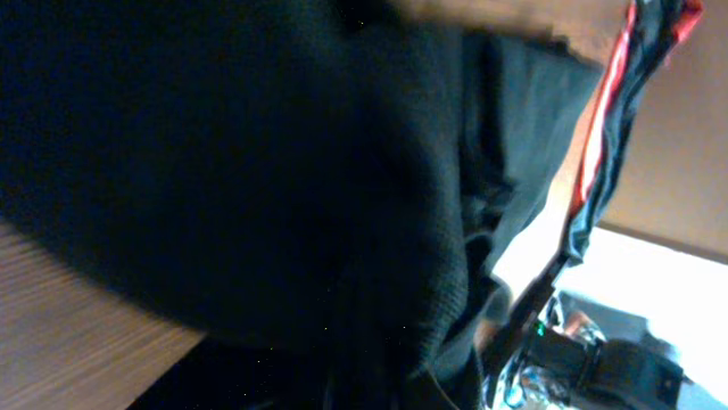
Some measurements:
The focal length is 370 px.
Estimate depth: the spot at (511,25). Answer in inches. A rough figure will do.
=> Around 10 inches.
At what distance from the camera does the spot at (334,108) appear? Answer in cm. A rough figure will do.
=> Around 14 centimeters.
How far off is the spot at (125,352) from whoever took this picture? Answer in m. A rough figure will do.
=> Around 0.12 meters.
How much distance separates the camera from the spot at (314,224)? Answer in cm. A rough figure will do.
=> Around 14 centimeters.
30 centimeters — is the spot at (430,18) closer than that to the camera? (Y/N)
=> Y.
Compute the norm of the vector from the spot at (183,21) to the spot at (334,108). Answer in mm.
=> Around 55 millimeters.
